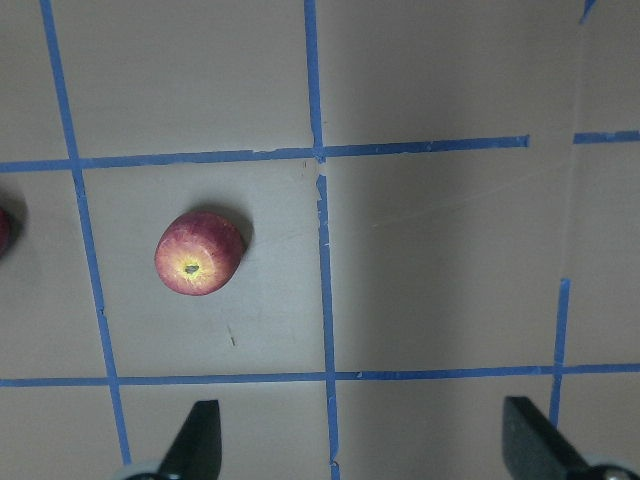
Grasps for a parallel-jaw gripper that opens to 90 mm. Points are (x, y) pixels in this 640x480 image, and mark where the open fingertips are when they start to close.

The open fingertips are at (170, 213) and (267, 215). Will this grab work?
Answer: No

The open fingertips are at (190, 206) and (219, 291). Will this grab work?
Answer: Yes

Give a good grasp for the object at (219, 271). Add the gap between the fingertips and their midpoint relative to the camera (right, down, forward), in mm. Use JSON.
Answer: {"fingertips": [[166, 216], [235, 285]], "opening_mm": 90, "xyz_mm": [-113, 9, 434]}

